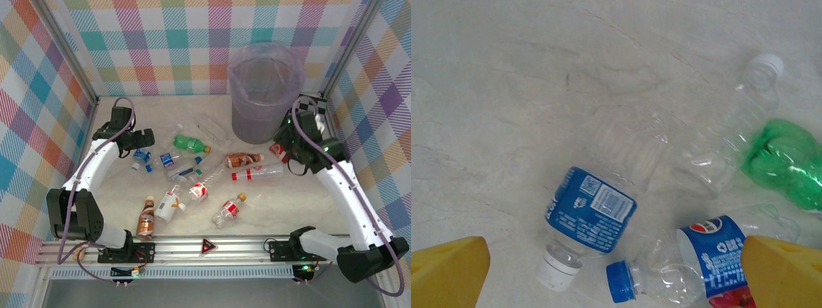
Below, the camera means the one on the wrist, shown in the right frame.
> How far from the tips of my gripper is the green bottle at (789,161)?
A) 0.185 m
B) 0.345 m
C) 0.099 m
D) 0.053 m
A
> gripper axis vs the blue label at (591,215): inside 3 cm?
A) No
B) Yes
A
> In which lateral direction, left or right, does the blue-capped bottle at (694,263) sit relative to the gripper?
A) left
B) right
B
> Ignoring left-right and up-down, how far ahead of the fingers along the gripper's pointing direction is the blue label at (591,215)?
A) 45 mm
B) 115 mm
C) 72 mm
C
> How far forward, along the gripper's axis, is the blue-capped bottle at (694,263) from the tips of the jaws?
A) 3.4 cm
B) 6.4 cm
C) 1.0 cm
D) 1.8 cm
B
